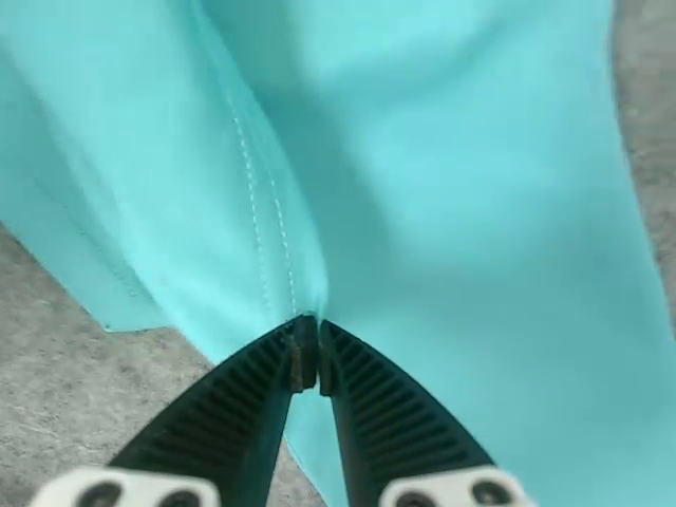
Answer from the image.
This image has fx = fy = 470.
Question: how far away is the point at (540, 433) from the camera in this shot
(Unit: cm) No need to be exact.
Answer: 18

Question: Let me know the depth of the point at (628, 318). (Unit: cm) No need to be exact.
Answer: 16

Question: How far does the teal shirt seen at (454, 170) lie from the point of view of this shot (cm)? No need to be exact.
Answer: 14

